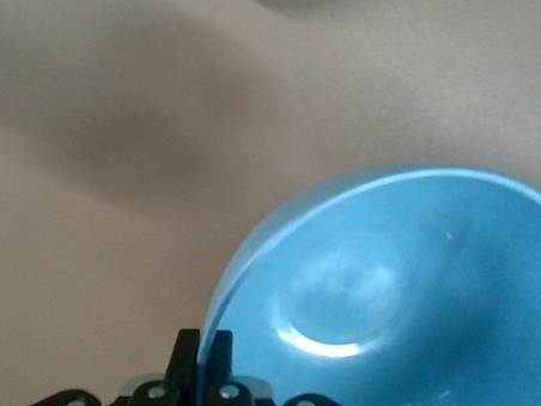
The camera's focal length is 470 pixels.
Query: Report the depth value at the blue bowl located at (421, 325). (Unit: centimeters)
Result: 19.8 centimeters.
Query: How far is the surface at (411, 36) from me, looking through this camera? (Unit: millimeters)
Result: 311 millimeters.
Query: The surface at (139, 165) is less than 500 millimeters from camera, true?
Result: Yes.
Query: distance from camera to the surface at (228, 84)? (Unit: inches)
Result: 12.1 inches.
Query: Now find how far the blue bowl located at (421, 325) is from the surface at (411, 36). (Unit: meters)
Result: 0.198 meters.
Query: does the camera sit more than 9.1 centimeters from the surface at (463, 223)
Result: Yes.
